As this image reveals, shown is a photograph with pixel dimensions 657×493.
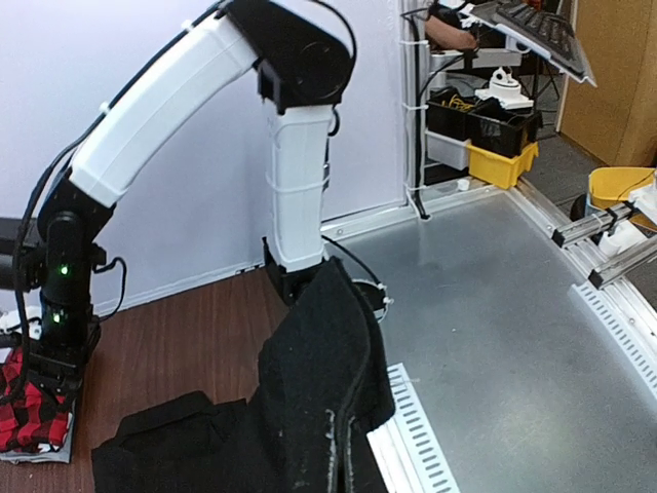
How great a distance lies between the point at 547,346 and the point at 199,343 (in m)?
0.545

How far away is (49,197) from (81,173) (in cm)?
3.7

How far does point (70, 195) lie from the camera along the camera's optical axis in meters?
0.217

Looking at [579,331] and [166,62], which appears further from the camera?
[579,331]

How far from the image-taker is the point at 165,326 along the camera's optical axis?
0.557m

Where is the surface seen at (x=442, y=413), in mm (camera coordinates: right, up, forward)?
(136, -201, 399)

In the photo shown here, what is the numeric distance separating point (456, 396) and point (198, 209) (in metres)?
0.512

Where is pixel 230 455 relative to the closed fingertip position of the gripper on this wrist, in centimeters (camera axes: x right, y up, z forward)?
(-13.7, -20.0, 28.5)

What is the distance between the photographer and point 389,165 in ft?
2.116

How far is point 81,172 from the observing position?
21.3 centimetres

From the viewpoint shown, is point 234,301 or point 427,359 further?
point 234,301

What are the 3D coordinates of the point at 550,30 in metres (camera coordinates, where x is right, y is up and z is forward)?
(0.354, 0.375, 0.412)

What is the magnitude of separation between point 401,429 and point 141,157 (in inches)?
16.18

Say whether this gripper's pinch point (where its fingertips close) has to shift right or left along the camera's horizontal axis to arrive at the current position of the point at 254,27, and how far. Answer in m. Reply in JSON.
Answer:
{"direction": "left", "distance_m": 0.062}

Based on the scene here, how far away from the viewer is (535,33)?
380 mm

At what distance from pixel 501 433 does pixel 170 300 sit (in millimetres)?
590

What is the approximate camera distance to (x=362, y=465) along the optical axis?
68 mm

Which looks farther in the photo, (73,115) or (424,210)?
(424,210)

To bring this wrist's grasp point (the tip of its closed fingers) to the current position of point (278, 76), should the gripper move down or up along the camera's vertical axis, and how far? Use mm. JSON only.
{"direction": "up", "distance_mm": 194}

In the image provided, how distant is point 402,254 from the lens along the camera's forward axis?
0.603m

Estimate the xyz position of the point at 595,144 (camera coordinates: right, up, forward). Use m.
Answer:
(1.906, 0.829, 1.962)

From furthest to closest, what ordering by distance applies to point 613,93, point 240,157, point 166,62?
point 613,93
point 240,157
point 166,62

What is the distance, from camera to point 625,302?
0.450 metres

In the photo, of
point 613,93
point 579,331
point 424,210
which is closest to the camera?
point 579,331

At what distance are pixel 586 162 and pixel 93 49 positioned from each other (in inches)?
111.81

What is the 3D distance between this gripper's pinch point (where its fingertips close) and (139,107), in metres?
0.253

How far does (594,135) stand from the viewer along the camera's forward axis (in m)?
1.943
